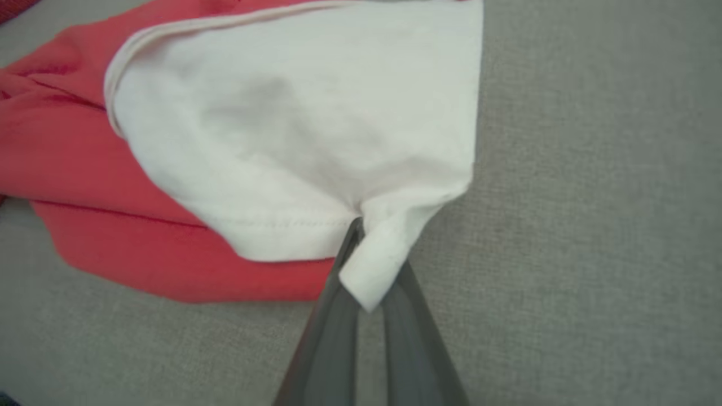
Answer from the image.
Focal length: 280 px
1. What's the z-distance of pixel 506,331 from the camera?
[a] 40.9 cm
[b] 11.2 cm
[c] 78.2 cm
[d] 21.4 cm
b
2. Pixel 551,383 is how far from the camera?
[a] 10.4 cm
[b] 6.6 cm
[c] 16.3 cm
a
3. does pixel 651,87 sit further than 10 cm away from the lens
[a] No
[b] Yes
b
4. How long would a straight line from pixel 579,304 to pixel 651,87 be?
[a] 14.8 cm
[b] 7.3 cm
a
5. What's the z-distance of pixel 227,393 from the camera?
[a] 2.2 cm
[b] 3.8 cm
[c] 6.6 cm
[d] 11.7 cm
d
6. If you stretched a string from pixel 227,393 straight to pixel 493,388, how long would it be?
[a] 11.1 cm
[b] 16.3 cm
a
